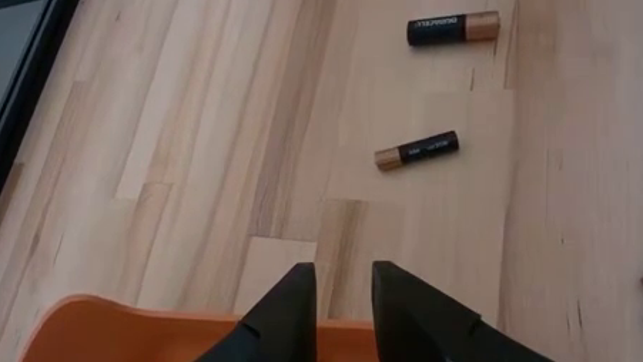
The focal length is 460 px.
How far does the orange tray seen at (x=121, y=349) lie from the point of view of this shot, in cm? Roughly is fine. Approximately 22 cm
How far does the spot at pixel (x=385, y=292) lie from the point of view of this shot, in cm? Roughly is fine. Approximately 9 cm
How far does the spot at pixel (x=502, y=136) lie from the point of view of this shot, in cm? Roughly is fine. Approximately 24 cm
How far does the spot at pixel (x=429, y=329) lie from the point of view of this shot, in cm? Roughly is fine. Approximately 7 cm
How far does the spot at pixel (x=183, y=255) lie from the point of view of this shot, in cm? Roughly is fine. Approximately 28 cm
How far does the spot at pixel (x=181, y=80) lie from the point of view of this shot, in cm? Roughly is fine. Approximately 34 cm
